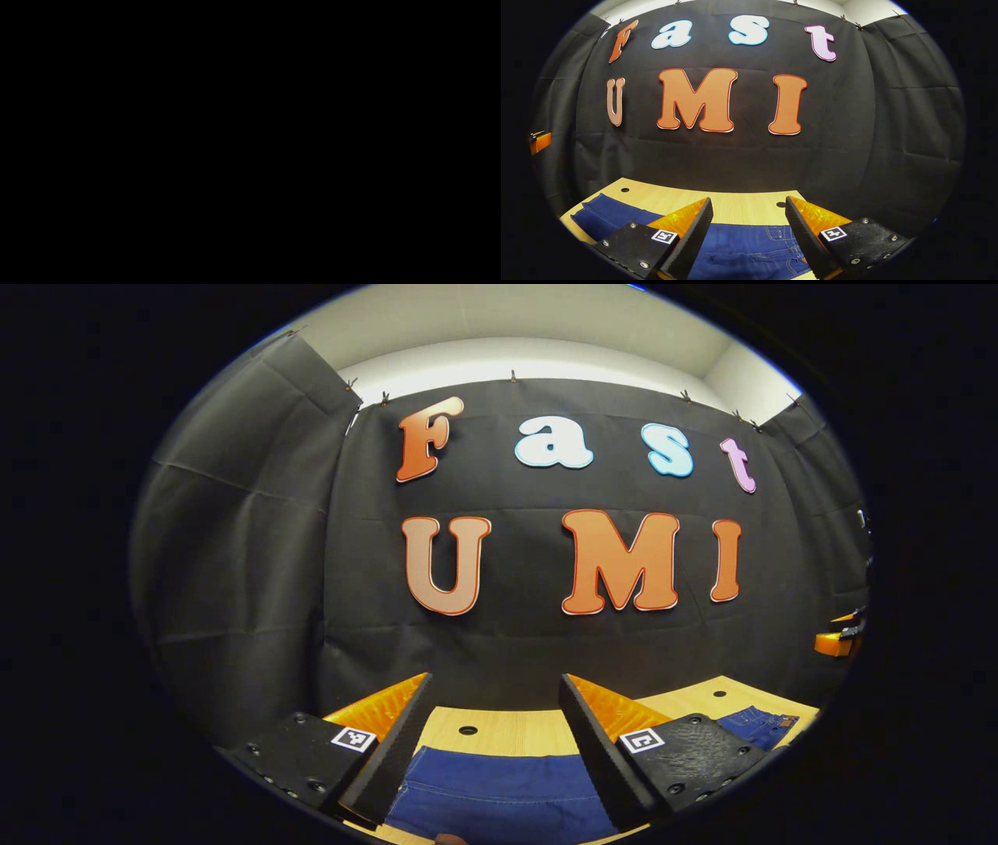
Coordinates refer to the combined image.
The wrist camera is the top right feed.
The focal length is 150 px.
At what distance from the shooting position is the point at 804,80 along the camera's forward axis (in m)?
0.668

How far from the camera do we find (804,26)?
1.977ft

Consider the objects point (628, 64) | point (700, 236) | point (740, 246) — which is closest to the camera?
point (700, 236)

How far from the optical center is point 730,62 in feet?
2.025

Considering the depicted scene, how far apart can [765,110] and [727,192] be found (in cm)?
53.0

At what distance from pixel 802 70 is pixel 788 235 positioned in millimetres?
841

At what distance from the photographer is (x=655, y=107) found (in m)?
0.622

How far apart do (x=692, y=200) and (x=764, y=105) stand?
62.8cm

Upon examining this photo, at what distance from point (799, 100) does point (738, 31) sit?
0.530 m

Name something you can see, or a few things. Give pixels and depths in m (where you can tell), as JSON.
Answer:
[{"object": "wooden table", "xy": [738, 209], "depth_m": 0.616}, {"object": "jeans", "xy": [744, 255]}]

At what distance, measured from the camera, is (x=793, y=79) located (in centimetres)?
65.9

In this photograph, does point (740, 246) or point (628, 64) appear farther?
point (628, 64)

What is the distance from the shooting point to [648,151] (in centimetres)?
66.5

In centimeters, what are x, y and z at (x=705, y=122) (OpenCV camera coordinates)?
(-20.4, -8.8, 66.2)

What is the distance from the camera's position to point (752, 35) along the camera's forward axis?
599mm

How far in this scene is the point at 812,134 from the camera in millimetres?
730

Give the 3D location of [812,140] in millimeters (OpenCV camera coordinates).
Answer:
(330, 3, 736)

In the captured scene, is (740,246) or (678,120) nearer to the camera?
(740,246)
